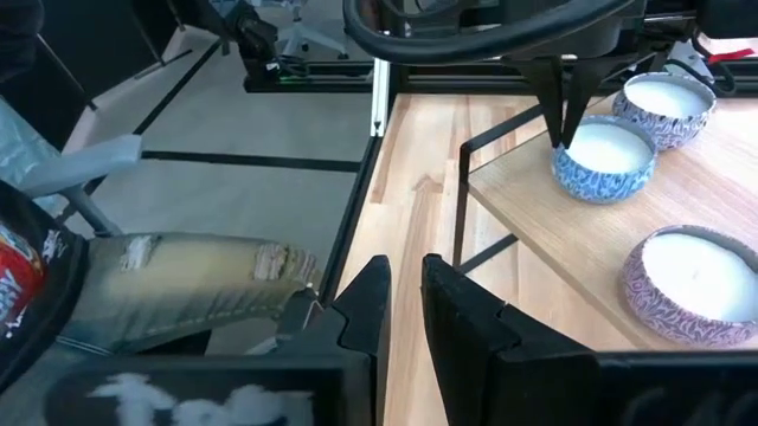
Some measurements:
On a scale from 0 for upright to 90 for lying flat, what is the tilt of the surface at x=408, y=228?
90°
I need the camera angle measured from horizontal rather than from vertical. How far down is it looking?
50°
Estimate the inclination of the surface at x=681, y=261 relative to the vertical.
85°
